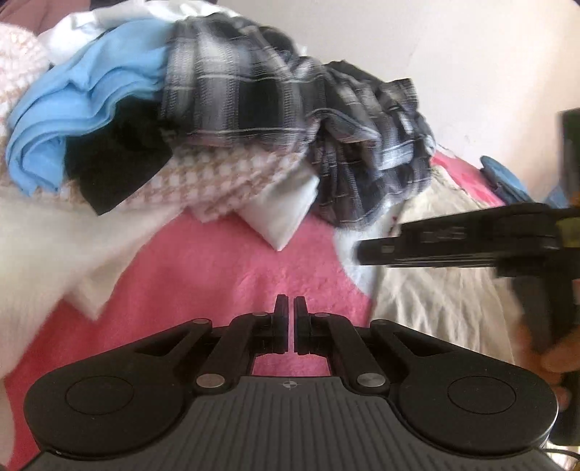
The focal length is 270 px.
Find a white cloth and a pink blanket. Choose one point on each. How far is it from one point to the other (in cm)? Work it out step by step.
White cloth: pixel (286, 214), depth ≈ 20.9 cm
Pink blanket: pixel (217, 283), depth ≈ 17.6 cm
Gap in the image plane ≈ 6.6 cm
Depth gap = 20.9 − 17.6 = 3.3 cm
Straight-line distance = √(gap in the image plane² + depth gap²) = √(6.6² + 3.3²) = 7.4 cm
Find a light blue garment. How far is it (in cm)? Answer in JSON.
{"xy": [83, 108], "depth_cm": 8.9}
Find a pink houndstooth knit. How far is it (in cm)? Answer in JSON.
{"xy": [217, 180], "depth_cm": 16.8}
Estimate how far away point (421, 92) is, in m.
1.116
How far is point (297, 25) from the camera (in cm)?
109.4
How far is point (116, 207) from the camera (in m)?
0.137
